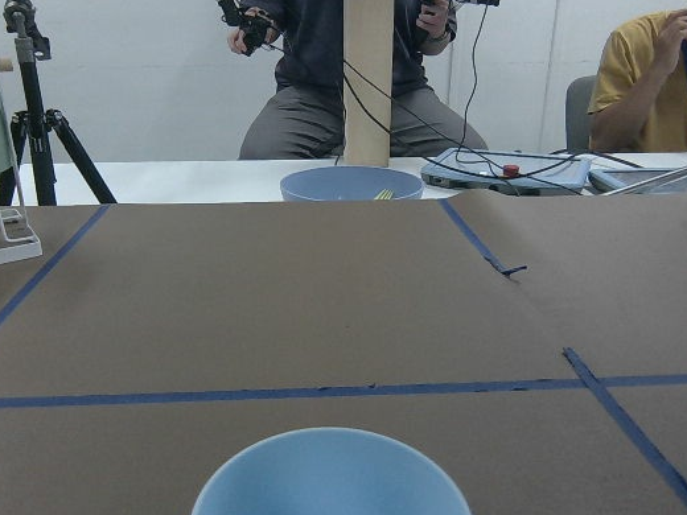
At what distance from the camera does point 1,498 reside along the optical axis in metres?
0.286

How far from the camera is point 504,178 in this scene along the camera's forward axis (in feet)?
3.705

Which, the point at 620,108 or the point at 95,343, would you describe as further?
the point at 620,108

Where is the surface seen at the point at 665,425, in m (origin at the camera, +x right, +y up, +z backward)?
(0.177, -0.093, -0.344)

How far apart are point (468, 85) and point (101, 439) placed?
8.219 feet

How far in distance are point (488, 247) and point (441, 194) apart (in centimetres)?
54.0

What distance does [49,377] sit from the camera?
0.381m

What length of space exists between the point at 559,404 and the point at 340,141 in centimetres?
127.6

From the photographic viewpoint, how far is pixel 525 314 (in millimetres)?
467

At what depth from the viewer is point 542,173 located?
1171 millimetres

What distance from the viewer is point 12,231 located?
1.969ft

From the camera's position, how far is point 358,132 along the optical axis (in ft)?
4.295

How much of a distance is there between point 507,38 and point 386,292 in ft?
7.679

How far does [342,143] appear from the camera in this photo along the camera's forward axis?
1.572 meters

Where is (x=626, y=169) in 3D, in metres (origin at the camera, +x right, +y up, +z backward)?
(0.553, 0.172, -1.221)

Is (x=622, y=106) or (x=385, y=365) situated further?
(x=622, y=106)

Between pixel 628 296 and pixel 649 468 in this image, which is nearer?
pixel 649 468
